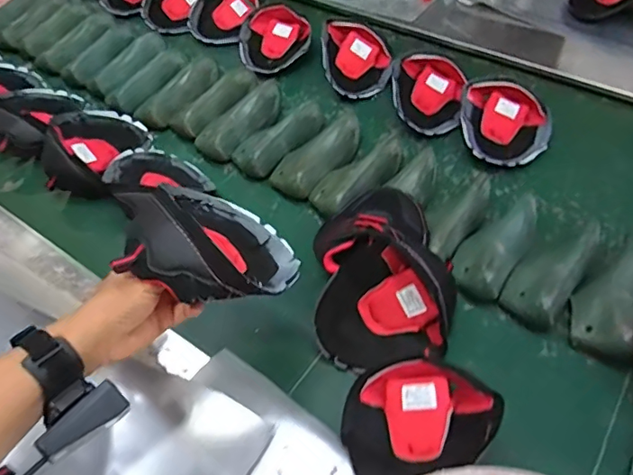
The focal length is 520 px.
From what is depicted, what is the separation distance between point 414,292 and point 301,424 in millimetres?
196

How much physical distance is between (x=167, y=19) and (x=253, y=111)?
49.0 cm

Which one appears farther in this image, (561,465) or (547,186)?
(547,186)

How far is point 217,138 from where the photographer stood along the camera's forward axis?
2.766 feet

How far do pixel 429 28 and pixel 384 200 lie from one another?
22.81 inches

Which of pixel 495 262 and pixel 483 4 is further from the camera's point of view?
pixel 483 4

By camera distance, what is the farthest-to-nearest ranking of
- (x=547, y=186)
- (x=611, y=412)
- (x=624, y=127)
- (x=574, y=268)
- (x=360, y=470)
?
(x=624, y=127) → (x=547, y=186) → (x=574, y=268) → (x=611, y=412) → (x=360, y=470)

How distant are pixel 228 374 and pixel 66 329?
21.2 centimetres

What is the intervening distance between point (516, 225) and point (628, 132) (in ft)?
1.233

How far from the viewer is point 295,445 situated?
1.746ft

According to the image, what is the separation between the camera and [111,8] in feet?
3.995

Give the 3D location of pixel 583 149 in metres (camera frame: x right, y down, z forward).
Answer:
(0.447, -0.148, 0.862)

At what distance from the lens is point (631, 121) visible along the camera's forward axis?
2.940 feet

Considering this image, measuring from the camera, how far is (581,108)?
0.927 metres

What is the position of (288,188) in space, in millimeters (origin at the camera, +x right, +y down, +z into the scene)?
(-43, -75, 797)

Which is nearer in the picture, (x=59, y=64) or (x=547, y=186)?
(x=547, y=186)

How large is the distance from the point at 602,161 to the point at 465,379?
512 mm

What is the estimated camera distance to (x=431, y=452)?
1.659 feet

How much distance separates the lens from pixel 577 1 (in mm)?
1085

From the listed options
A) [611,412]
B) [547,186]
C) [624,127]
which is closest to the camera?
[611,412]

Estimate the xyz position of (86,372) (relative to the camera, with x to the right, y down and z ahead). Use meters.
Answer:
(-0.197, 0.116, 0.443)

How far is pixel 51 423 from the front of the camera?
405mm

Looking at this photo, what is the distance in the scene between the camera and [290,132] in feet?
2.742
